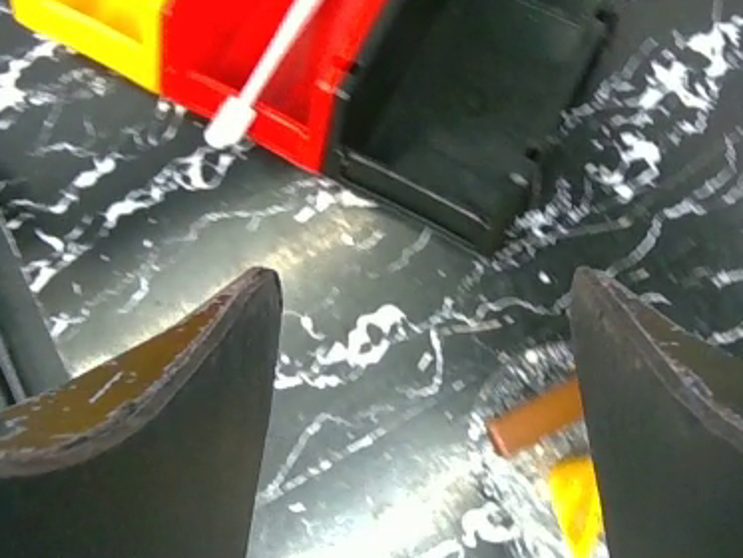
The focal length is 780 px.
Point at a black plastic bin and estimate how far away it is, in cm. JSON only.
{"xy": [491, 32], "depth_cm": 52.1}
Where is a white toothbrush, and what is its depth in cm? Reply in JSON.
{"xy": [234, 120], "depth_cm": 46.7}
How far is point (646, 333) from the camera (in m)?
0.11
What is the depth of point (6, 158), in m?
0.54
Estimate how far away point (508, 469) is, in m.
0.42
